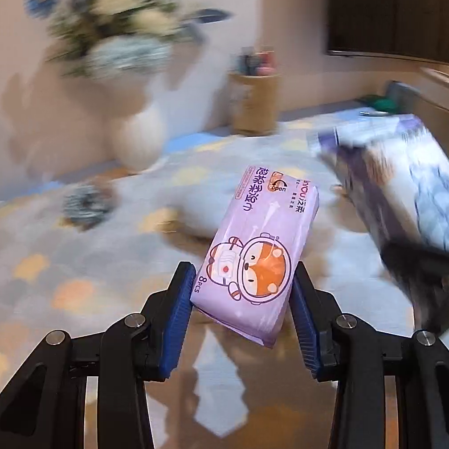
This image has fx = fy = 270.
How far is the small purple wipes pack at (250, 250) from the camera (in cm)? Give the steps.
Real span ≈ 3.5 cm
Opposite edges: (213, 236), (296, 267)
Span in the image = sqrt((296 - 213)^2 + (267 - 236)^2) = 89 px
Distance = focal length * real span / span in the image = 270 * 3.5 / 89 = 10.6 cm
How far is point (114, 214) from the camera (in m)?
0.34
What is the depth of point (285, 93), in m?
0.57
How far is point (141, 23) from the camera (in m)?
0.28
